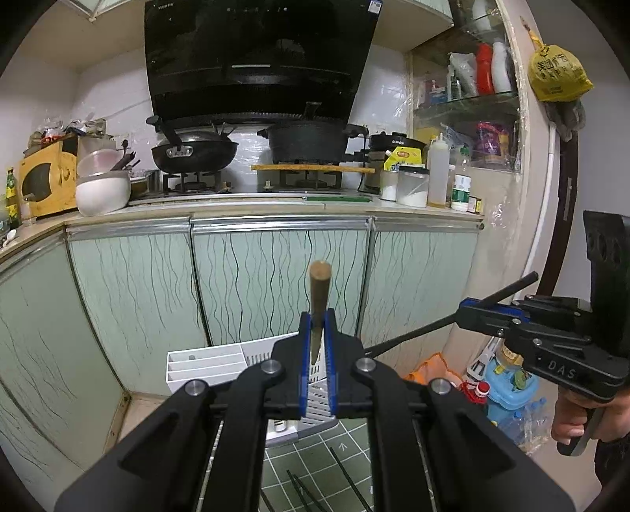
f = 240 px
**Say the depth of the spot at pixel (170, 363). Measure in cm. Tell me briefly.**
The spot at pixel (170, 363) sits 25 centimetres from the camera.

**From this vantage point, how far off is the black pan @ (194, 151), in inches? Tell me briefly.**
The black pan @ (194, 151) is at a depth of 24 inches.

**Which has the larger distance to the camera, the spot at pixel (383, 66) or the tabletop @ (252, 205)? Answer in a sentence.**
Ranking the spot at pixel (383, 66) and the tabletop @ (252, 205) by depth, the farther comes out as the spot at pixel (383, 66).

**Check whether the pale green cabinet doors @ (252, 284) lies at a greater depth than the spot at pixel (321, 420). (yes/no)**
Yes.

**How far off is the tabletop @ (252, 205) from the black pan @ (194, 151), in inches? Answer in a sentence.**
The direct distance between the black pan @ (194, 151) and the tabletop @ (252, 205) works out to 12 inches.

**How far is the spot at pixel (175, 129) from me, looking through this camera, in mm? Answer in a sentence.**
Relative to the camera, the spot at pixel (175, 129) sits at a depth of 846 millimetres.

